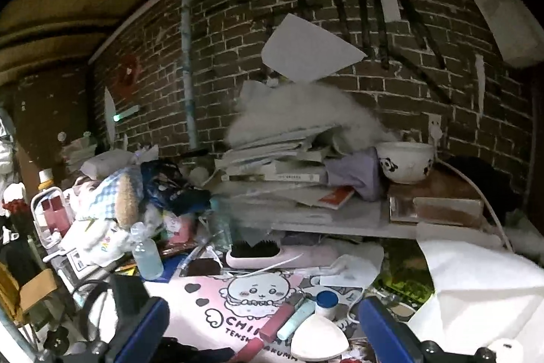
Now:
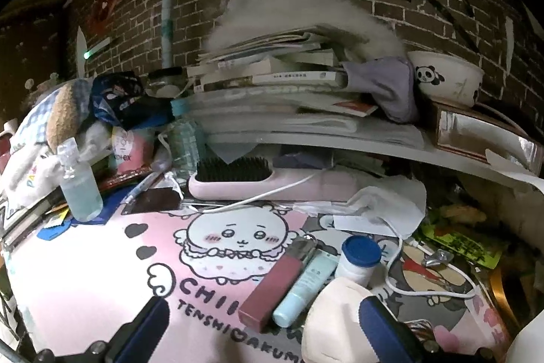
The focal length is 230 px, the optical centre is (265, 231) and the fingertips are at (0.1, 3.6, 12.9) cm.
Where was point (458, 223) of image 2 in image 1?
[416, 271]
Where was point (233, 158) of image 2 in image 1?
[255, 242]
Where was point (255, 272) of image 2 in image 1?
[269, 313]
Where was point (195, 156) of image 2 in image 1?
[228, 236]
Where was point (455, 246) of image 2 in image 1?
[404, 290]
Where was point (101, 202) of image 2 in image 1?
[162, 267]
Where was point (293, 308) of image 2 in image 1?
[288, 330]
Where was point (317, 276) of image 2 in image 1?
[302, 314]
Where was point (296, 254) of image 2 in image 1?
[293, 302]
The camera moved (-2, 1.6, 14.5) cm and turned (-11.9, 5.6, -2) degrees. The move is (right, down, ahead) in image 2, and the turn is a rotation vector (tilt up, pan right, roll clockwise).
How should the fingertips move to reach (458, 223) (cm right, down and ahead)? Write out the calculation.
Same point in image 1: (416, 271)
Lens distortion: too large to triangulate
Depth by eye ~ 20.9 cm
Right of the camera ~ 23.8 cm
Down from the camera ~ -0.9 cm
Offset = (right, down, depth) - fingertips = (23.8, -0.9, 20.9) - (0.1, 3.6, 12.9) = (23.7, -4.5, 8.0) cm
Would the fingertips close on that exact spot? no
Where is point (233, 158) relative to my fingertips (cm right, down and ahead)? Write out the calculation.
Same point in image 1: (255, 242)
Lens distortion: too large to triangulate
Depth by eye ~ 23.9 cm
Right of the camera ~ -3.4 cm
Down from the camera ~ -7.9 cm
Offset = (right, down, depth) - fingertips = (-3.4, -7.9, 23.9) - (0.1, 3.6, 12.9) = (-3.5, -11.5, 11.0) cm
Would the fingertips close on that exact spot? no
